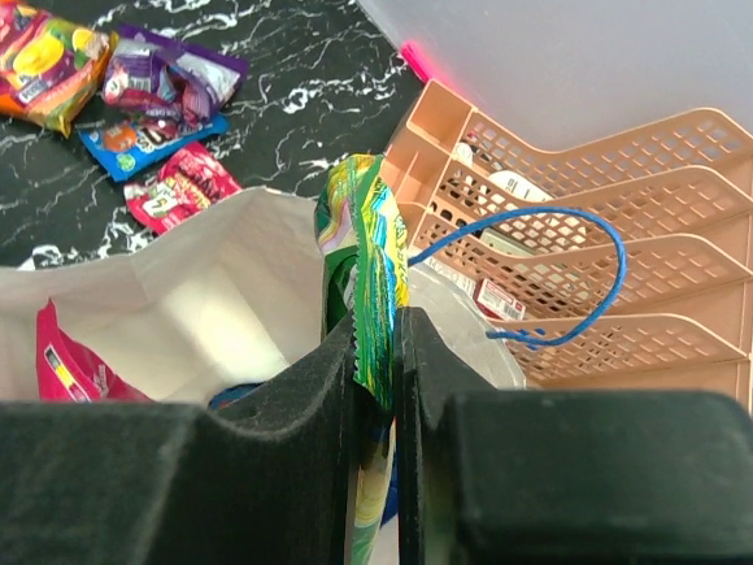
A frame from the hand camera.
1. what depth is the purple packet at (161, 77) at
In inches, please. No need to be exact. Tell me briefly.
From the viewpoint of this photo, the purple packet at (161, 77) is 19 in away.
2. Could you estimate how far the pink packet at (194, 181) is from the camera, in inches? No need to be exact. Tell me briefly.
The pink packet at (194, 181) is at a depth of 21 in.
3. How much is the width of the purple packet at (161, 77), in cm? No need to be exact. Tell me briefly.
The real width of the purple packet at (161, 77) is roughly 12 cm.
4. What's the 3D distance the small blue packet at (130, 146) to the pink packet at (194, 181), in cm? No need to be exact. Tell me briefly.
The small blue packet at (130, 146) and the pink packet at (194, 181) are 7 cm apart.
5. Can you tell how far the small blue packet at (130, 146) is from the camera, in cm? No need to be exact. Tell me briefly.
In camera coordinates, the small blue packet at (130, 146) has a depth of 51 cm.
